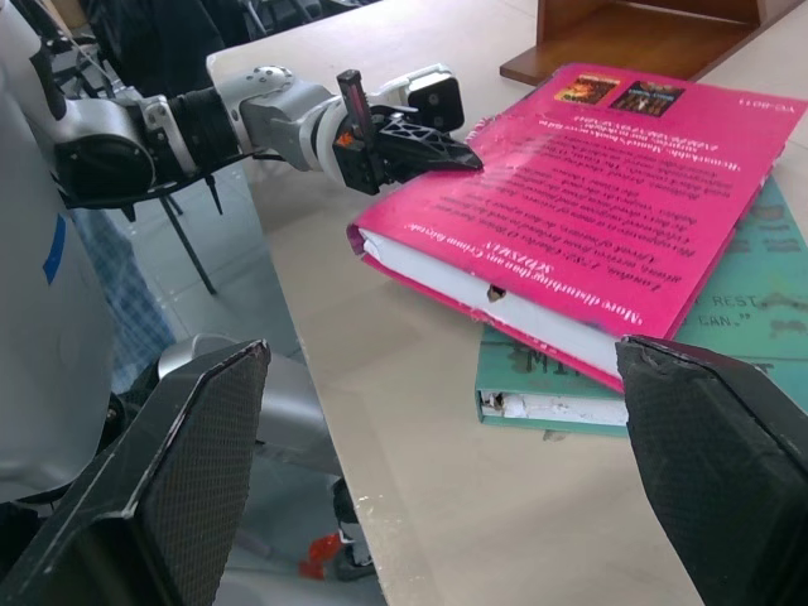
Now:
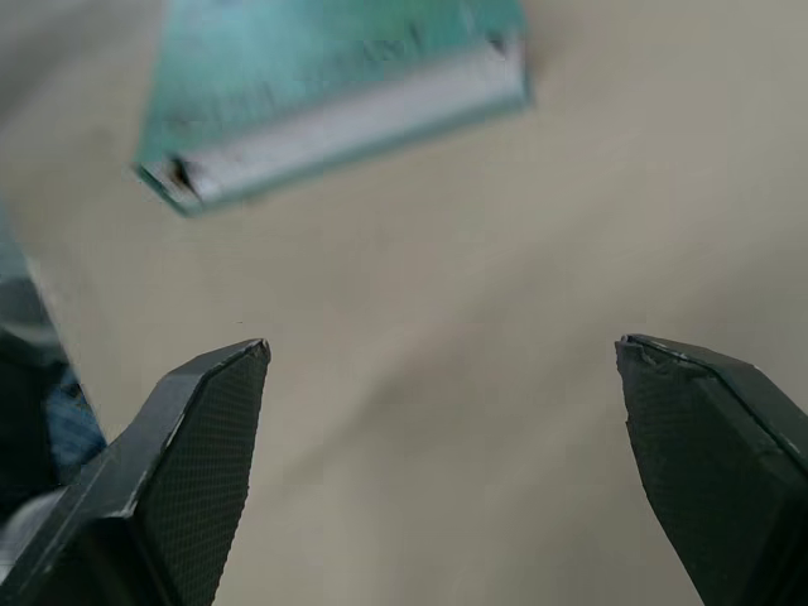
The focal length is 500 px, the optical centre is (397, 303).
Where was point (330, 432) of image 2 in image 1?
out of view
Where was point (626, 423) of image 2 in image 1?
on the gripper
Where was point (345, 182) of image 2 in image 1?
hidden
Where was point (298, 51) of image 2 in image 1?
hidden
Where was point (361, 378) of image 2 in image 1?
out of view
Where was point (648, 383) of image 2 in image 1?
on the gripper
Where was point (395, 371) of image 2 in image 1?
out of view
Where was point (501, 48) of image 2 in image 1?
out of view
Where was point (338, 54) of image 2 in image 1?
hidden
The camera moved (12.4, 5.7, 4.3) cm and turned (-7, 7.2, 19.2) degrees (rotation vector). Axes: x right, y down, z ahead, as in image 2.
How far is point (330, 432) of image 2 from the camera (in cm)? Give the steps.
Same point in image 1: out of view, so can't triangulate
Depth by eye ~ 12.6 cm
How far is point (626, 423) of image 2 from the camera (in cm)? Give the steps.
Same point in image 1: it moves with the camera, so can't triangulate
Depth by eye ~ 8.9 cm
